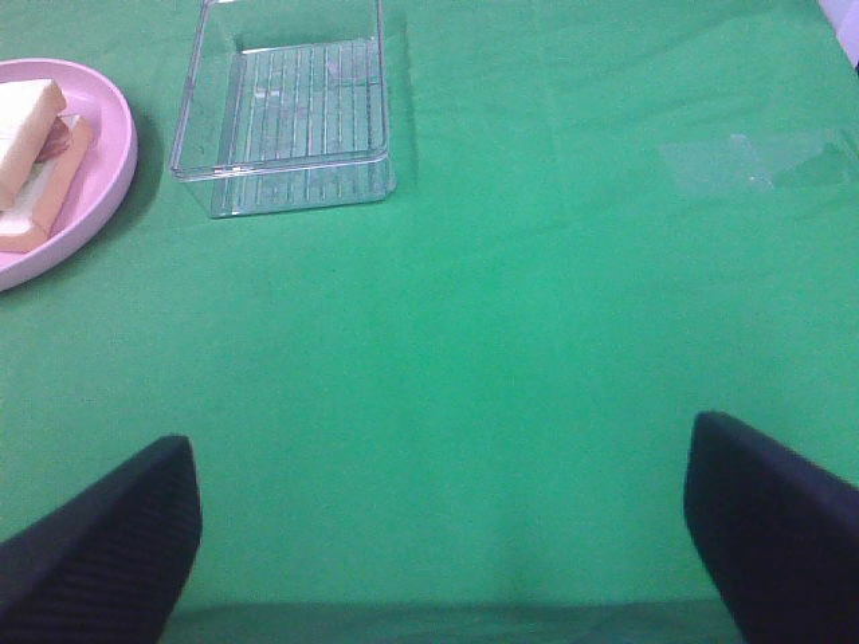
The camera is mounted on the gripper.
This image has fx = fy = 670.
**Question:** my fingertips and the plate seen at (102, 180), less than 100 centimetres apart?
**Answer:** yes

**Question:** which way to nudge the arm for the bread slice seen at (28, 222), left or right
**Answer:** Relative to the end effector, the bread slice seen at (28, 222) falls on the left.

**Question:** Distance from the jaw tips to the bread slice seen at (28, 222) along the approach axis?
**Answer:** Moving straight along its axis, the tool tip reaches the level of the bread slice seen at (28, 222) after 31 centimetres.

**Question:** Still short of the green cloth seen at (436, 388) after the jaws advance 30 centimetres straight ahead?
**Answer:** no

